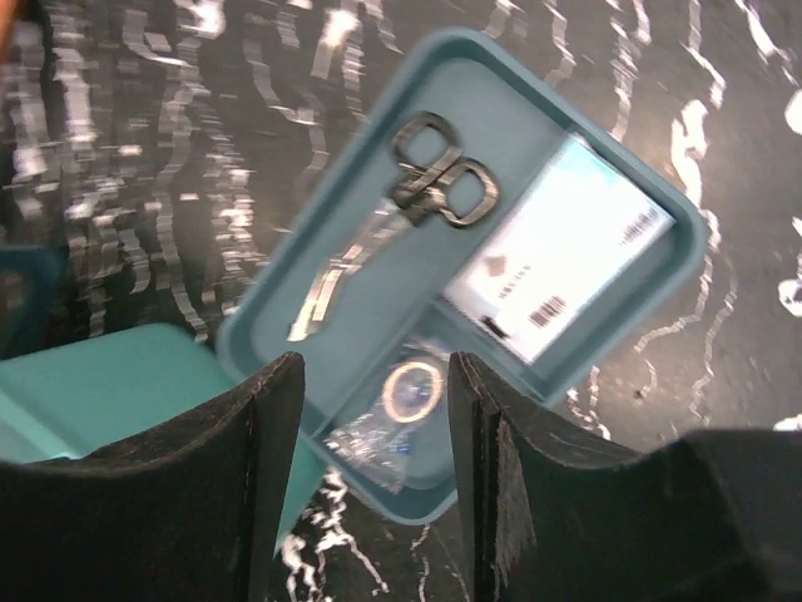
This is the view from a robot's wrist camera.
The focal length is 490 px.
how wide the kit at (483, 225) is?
approx. 8.8 in
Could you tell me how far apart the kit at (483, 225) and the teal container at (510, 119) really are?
approx. 2.1 in
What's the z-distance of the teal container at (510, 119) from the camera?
approx. 9.5 in
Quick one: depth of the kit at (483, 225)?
approx. 10.0 in
